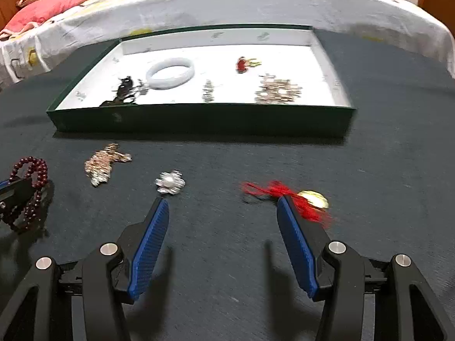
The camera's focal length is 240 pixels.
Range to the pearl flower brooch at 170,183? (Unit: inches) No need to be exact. 7 in
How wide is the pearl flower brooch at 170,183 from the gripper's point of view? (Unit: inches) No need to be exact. 1 in
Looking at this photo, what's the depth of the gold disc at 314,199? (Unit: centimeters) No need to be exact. 15 cm
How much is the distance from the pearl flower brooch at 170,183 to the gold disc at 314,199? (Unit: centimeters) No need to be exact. 11 cm
